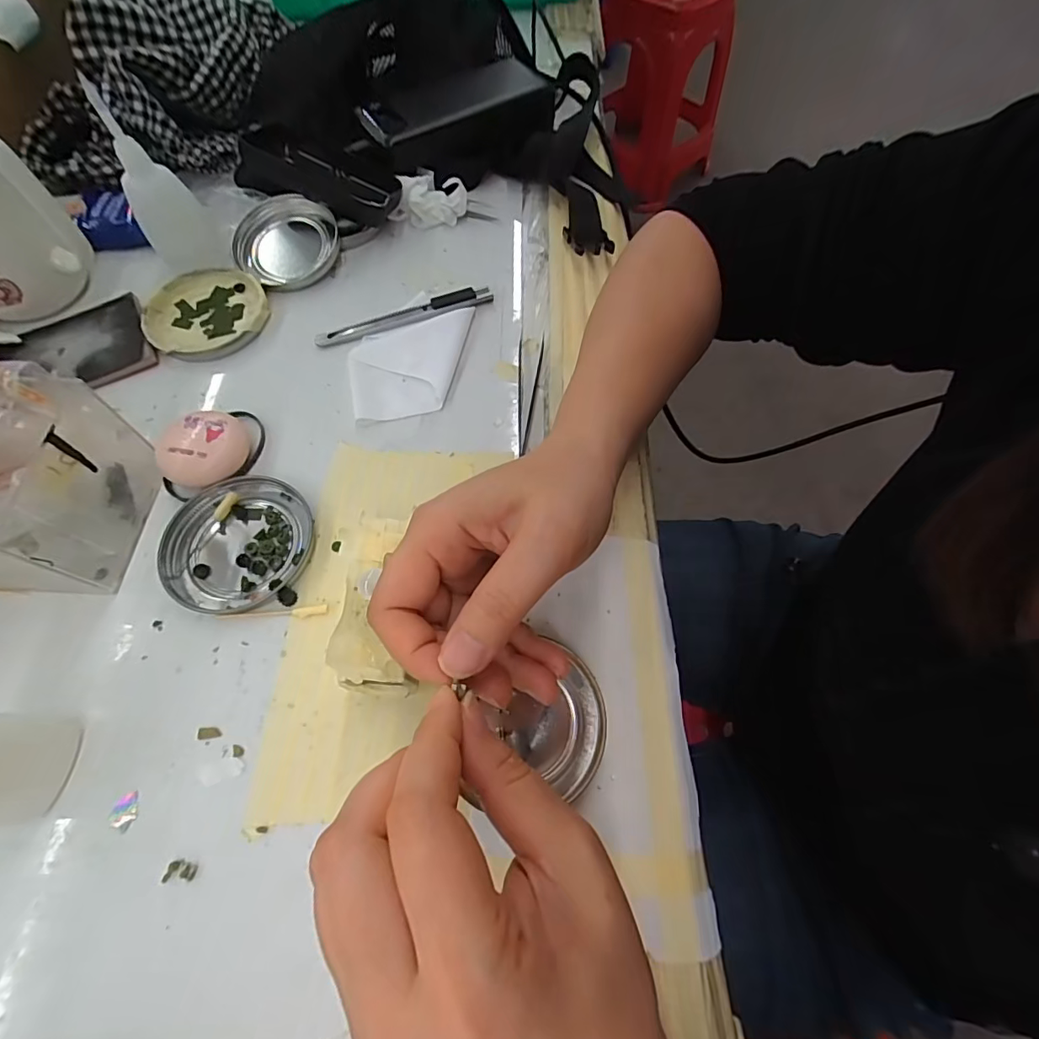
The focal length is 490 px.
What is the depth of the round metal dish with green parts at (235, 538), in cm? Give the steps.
Edge pixels: (159, 545), (313, 545)
True size ~ 8.5 cm
Size in pixels = 313 - 159 = 154 px
Depth = focal length * true size / size in pixels = 490 * 8.5 / 154 = 27.0 cm
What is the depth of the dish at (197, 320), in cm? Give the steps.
Edge pixels: (142, 315), (269, 315)
True size ~ 8.9 cm
Size in pixels = 269 - 142 = 127 px
Depth = focal length * true size / size in pixels = 490 * 8.9 / 127 = 34.3 cm
